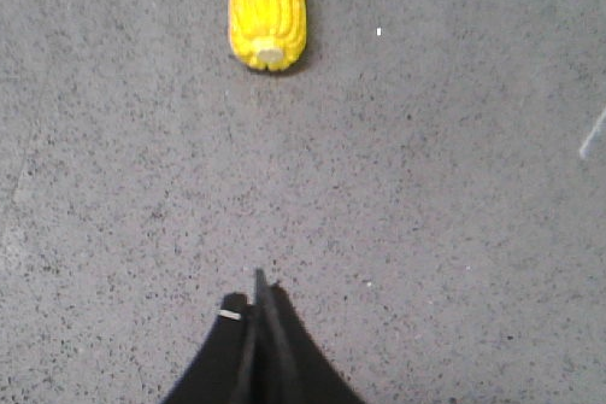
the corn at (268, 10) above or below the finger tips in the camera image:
above
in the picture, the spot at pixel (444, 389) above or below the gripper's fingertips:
below
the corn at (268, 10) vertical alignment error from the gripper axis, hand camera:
3.6 cm up
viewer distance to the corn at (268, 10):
37.3 cm
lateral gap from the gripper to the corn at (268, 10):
0.8 cm right
